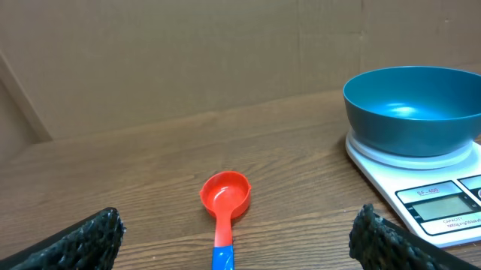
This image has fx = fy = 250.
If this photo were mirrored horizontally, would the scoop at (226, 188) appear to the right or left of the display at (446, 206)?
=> Right.
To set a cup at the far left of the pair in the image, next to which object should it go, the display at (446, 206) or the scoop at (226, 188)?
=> The scoop.
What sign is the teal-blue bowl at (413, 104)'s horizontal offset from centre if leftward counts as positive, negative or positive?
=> Negative.
